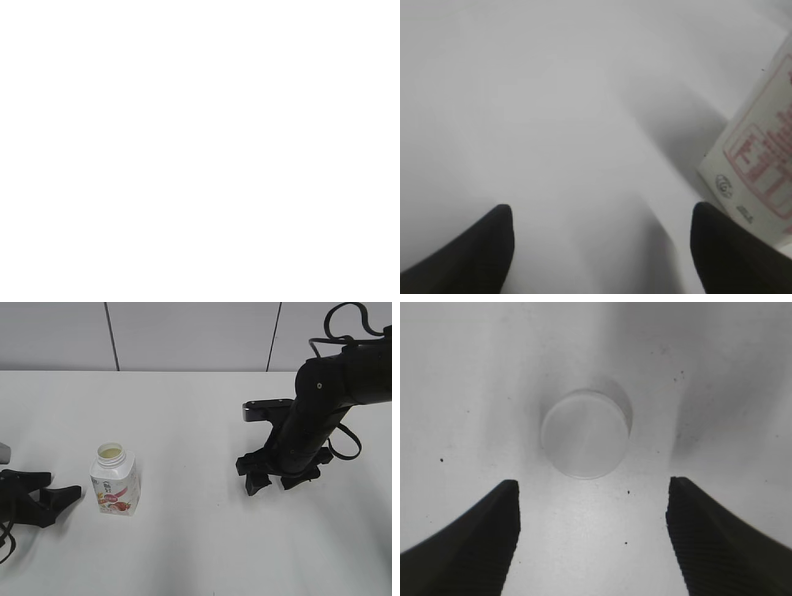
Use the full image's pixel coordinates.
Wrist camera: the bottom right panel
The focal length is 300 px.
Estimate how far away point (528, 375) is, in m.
0.136
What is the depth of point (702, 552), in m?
0.090
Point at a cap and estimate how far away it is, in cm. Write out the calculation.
Pixel: (585, 434)
Edge pixels: (555, 405), (616, 466)
Size in the image = √((616 − 555)² + (466 − 405)²) = 86 px
True size ≈ 4.0 cm
Depth = focal length × true size / size in the image = 300 × 4.0 / 86 = 14.0 cm
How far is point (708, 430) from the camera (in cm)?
13.4
